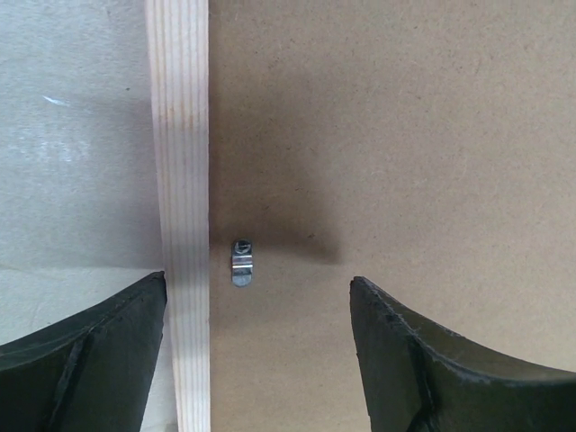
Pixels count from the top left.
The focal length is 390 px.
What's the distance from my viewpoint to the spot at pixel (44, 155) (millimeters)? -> Estimated at 123 mm.
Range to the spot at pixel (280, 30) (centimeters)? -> The depth is 12 cm.
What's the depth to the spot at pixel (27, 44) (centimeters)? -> 11 cm, roughly.
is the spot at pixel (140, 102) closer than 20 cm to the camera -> Yep
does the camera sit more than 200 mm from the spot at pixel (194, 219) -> Nope
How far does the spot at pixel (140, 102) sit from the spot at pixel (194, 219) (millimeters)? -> Somewhere around 45 mm.
